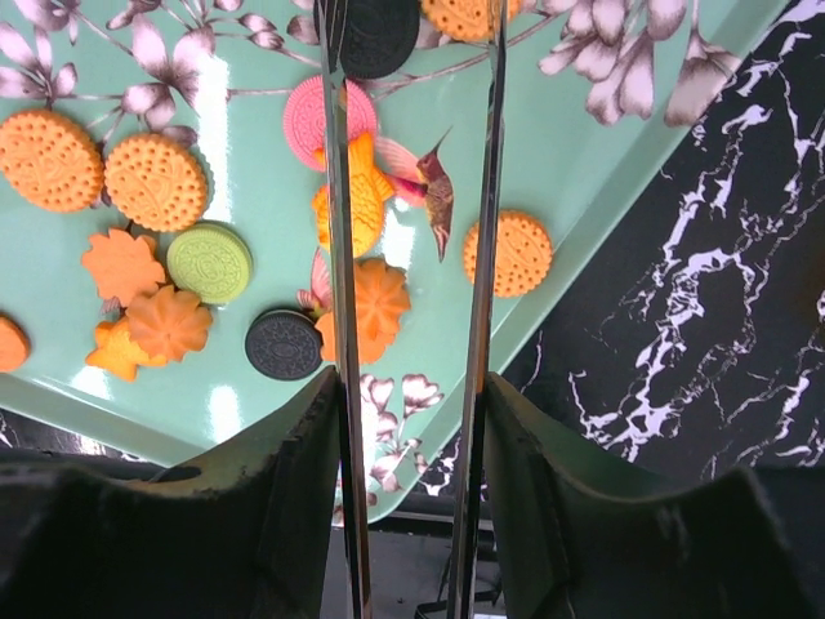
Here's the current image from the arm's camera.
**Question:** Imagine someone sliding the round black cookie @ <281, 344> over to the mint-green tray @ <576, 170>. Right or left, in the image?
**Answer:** right

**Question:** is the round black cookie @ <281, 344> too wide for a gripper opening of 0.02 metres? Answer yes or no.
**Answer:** yes

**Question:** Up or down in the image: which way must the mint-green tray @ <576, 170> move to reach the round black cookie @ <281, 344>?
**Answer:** down

